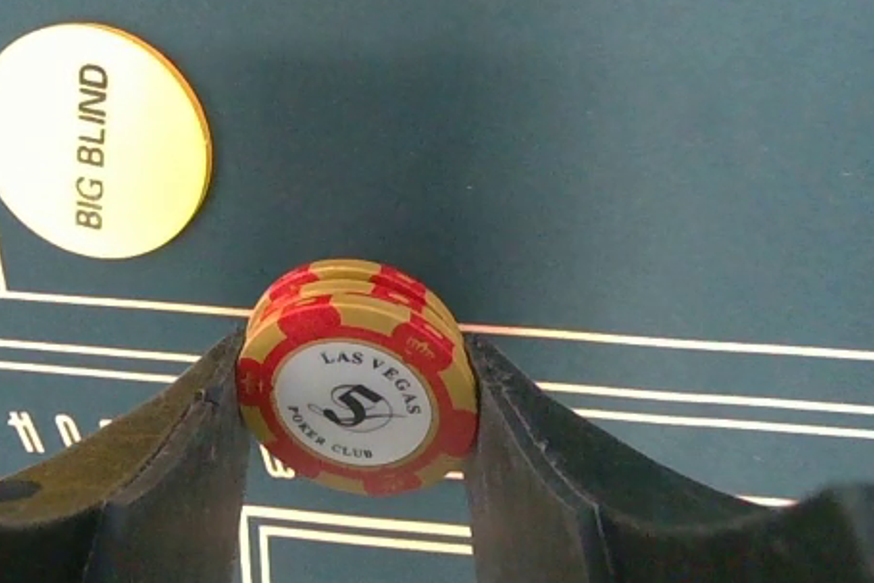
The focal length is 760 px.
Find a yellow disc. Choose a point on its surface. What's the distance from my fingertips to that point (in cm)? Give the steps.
Where the fingertips would meet: at (357, 352), depth ≈ 14.9 cm
Yellow disc: at (91, 129), depth ≈ 14.9 cm
Forward = object depth − fingertip depth = 14.9 − 14.9 = 0.0 cm
Right of the fingertips ≈ -5.3 cm
Down from the fingertips ≈ -4.4 cm
Straight-line distance = √(forward² + right² + down²) = √(0.0² + (-5.3)² + (-4.4)²) = 6.9 cm
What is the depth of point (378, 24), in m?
0.138
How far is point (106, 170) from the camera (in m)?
0.152
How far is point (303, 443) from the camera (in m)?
0.126
